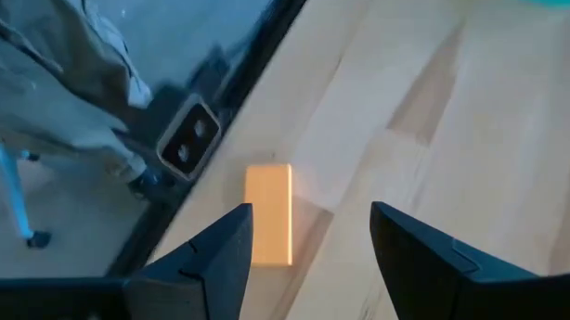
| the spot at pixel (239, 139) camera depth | 0.222 metres |
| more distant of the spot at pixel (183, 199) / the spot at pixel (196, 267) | the spot at pixel (183, 199) |
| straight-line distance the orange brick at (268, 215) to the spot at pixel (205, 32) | 0.174 metres |
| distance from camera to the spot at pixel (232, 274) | 0.078 metres |
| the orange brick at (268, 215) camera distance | 0.188 metres |
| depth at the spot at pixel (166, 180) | 0.214 metres |
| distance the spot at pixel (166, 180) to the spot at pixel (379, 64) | 0.181 metres |
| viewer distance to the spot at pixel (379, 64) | 0.233 metres |
